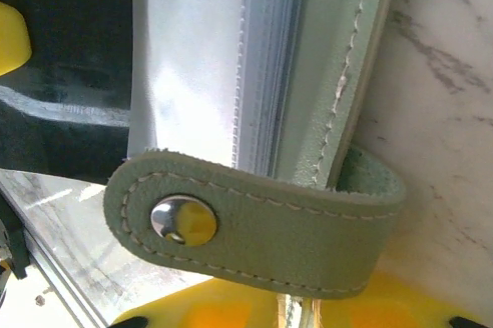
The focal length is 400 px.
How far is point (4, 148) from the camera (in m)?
0.130
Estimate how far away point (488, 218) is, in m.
0.064
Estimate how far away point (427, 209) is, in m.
0.071
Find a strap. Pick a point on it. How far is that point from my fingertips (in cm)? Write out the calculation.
Where the fingertips would meet: pixel (299, 278), depth ≈ 9.3 cm
Strap: pixel (288, 238), depth ≈ 5.9 cm
Forward = object depth - fingertip depth = 5.9 - 9.3 = -3.4 cm
Right of the fingertips ≈ -0.2 cm
Down from the fingertips ≈ -1.9 cm
Total distance = √(forward² + right² + down²) = √((-3.4)² + (-0.2)² + (-1.9)²) = 3.9 cm
